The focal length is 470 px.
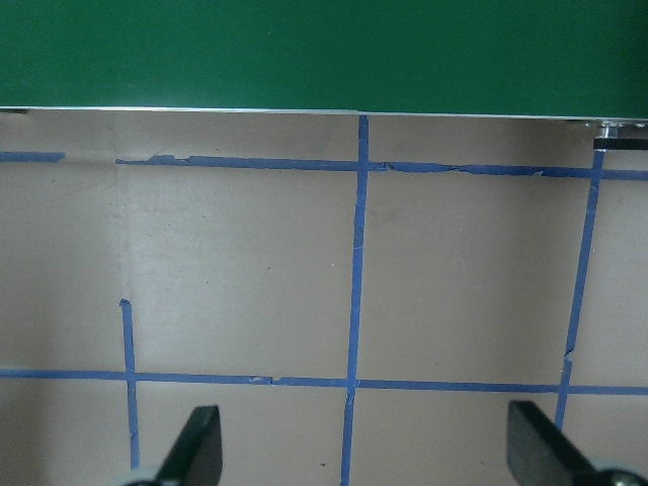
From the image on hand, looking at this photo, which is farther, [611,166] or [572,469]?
[611,166]

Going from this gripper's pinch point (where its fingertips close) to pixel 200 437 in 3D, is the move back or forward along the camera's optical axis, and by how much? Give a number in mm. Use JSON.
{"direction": "back", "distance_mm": 36}

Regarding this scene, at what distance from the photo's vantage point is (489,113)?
38.9 centimetres

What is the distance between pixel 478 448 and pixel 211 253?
374 mm

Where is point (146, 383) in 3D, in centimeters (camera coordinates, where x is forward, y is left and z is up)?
(52.2, 20.5, -16.0)

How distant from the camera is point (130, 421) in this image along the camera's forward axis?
53.2 centimetres

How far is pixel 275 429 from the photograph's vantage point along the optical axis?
53.3 cm

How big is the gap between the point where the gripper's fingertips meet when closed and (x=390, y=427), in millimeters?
406

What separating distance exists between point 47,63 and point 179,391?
1.153ft

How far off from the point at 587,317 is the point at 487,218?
0.519 ft

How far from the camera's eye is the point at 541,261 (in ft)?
1.610

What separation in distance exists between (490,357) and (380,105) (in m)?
0.303

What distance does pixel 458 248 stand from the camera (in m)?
0.488

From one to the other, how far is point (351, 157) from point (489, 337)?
0.245 m

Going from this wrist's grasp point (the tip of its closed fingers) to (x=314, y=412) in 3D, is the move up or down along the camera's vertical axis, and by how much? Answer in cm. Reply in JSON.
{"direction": "down", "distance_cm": 13.5}

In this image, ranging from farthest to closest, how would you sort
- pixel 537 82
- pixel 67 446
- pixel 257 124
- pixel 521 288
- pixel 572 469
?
1. pixel 67 446
2. pixel 521 288
3. pixel 257 124
4. pixel 537 82
5. pixel 572 469

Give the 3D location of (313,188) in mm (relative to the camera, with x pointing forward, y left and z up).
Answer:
(476, 17, 52)

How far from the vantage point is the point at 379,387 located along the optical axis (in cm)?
52.1

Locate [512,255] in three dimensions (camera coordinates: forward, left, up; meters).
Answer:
(0.489, -0.191, -0.016)

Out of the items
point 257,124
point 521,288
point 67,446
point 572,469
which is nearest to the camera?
point 572,469

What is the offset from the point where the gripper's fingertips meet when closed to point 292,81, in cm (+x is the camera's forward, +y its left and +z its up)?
(22.6, 4.2, 19.1)

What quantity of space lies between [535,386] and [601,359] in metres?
0.078

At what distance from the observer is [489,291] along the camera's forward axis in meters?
0.498

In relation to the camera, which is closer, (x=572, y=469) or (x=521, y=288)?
(x=572, y=469)

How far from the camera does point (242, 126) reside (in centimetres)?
46.3

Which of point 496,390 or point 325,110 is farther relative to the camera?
point 496,390

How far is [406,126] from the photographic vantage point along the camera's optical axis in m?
0.462
